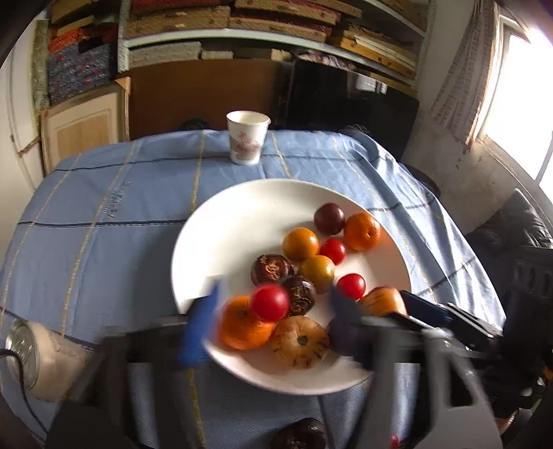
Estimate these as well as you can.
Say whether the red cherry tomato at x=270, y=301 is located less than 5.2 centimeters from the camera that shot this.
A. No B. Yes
A
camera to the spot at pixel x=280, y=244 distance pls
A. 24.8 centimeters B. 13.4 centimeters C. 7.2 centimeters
A
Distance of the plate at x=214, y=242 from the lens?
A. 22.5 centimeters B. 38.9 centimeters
A
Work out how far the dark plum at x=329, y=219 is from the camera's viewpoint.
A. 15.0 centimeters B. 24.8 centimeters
B
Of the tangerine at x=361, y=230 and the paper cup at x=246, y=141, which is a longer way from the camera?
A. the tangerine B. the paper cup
B
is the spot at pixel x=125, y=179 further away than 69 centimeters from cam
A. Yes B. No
B
